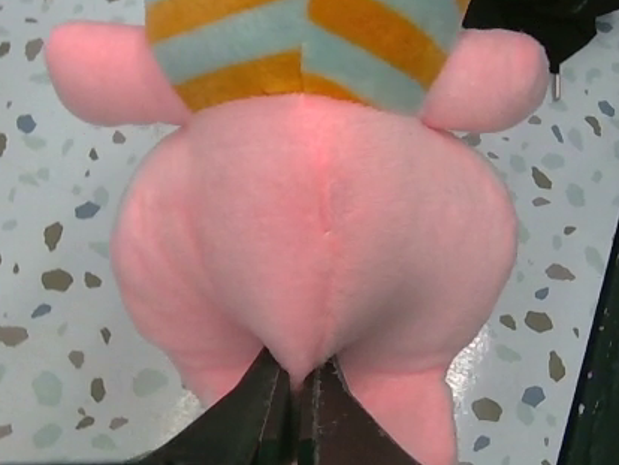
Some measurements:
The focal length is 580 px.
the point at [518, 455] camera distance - 336 millimeters
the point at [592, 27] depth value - 477 millimeters
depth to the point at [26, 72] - 424 millimeters
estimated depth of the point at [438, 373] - 150 millimeters
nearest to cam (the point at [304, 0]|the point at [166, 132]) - The point at [304, 0]
